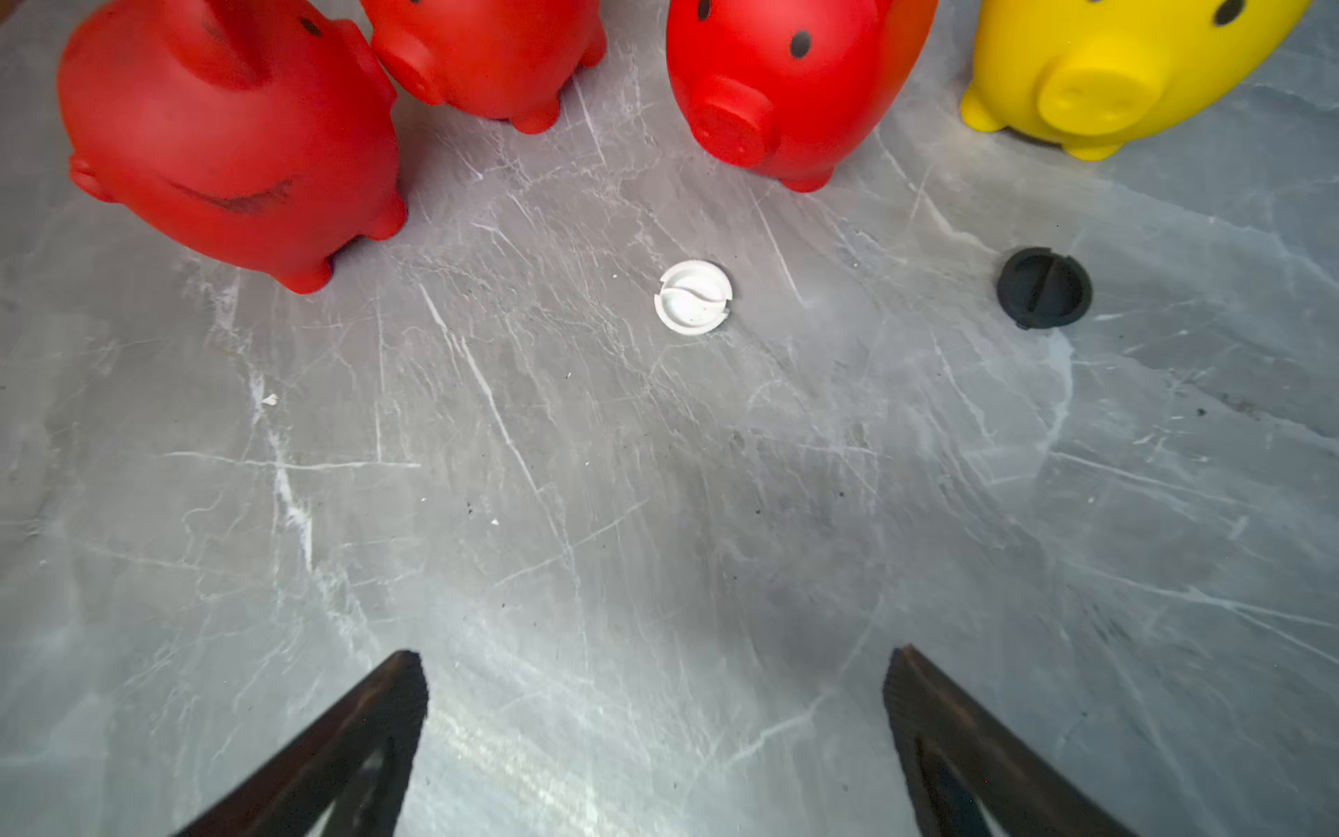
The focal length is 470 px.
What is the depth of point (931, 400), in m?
0.201
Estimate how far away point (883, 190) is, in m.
0.231
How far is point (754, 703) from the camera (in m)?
0.178
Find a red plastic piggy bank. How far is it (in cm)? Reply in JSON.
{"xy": [788, 74], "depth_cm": 16.5}
